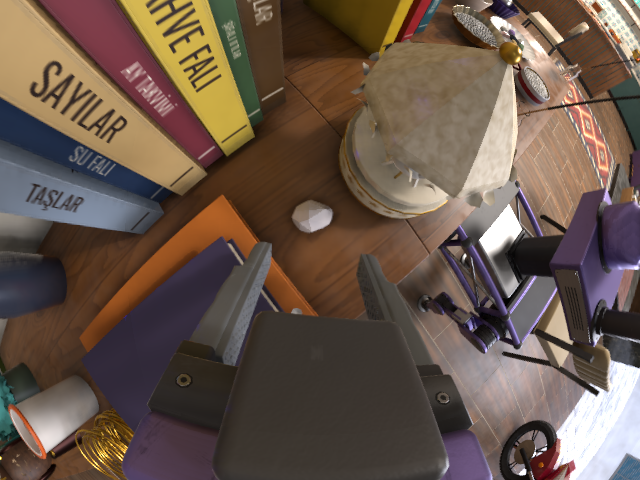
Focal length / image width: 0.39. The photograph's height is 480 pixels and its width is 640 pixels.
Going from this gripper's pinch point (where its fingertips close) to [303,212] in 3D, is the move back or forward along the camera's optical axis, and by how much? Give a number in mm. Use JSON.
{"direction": "forward", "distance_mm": 81}

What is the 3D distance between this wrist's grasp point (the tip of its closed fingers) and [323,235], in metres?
0.099

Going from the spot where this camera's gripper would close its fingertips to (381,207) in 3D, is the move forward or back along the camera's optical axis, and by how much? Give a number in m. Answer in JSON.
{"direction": "forward", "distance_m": 0.068}

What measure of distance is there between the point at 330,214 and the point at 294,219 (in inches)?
1.49

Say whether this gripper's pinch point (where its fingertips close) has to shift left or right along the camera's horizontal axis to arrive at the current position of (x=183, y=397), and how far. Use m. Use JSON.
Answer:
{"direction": "left", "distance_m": 0.029}

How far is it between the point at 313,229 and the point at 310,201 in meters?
0.029

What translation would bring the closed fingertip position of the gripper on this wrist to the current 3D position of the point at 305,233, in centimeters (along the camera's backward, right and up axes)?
(-9.6, -1.2, 2.0)

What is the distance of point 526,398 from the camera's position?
1234 mm

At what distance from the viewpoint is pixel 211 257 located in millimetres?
182

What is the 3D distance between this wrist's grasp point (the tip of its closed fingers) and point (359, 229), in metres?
0.114

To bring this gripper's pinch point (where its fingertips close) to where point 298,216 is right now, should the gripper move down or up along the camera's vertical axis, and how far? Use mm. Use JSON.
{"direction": "up", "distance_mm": 37}

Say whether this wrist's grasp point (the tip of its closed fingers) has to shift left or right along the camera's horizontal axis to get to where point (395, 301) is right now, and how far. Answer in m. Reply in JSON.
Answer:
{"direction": "right", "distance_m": 0.040}

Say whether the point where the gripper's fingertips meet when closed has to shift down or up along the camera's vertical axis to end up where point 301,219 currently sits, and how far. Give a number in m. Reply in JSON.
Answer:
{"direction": "up", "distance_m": 0.034}

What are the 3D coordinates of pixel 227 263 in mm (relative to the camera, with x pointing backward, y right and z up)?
(-183, -72, -18)

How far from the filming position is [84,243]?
23.8 cm

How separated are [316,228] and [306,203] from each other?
0.091ft

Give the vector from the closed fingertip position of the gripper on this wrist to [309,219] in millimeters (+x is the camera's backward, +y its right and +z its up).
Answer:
(-79, -7, 34)

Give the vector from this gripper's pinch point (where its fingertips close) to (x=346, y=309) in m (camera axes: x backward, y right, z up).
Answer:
(-0.095, 0.032, -0.063)

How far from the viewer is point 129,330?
17.1 centimetres

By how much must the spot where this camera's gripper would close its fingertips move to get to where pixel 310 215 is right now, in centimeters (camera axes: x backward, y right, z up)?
(-7.9, -0.6, 3.8)
